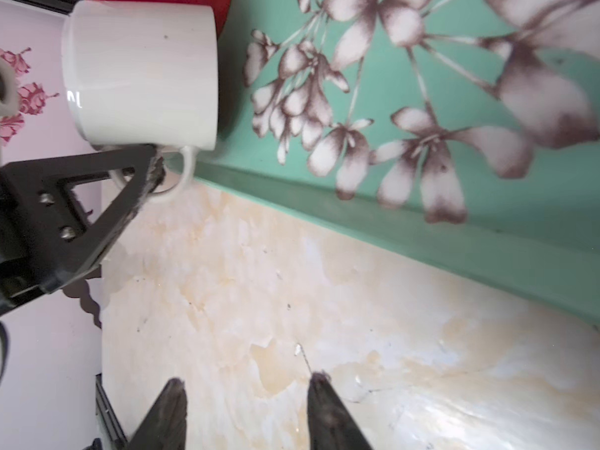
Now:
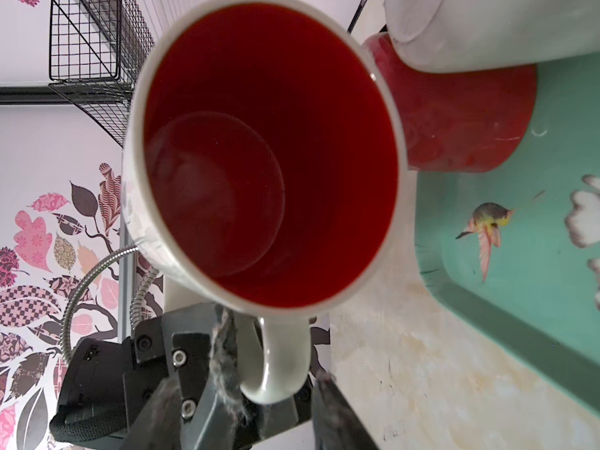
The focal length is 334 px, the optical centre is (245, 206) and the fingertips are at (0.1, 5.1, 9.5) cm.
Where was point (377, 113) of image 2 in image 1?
out of view
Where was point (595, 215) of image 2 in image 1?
[255, 58]
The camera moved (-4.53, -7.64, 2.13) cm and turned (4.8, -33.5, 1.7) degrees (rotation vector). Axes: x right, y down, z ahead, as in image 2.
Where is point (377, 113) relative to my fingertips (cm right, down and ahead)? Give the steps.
Match in image 1: out of view, so can't triangulate
Depth ≈ 10.1 cm
Right of the camera ≈ 4.0 cm
Down from the camera ≈ -2.6 cm
From the fingertips = (right, down, depth) - fingertips = (4.0, -2.6, 10.1) - (0.1, 5.1, 9.5) = (3.9, -7.7, 0.6) cm
Would closing now pinch that exact spot? no
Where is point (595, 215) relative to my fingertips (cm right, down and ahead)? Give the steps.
Match in image 1: (255, 58)
Lens distortion: small, but non-square pixels can throw off triangulation
Depth ≈ 15.9 cm
Right of the camera = (x - centre x) × depth / focal length = (595 - 245) × 15.9 / 334 = 16.7 cm
Down from the camera = (y - centre y) × depth / focal length = (215 - 206) × 15.9 / 334 = 0.4 cm
From the fingertips = (right, down, depth) - fingertips = (16.7, 0.4, 15.9) - (0.1, 5.1, 9.5) = (16.6, -4.7, 6.4) cm
Would closing now pinch that exact spot? no
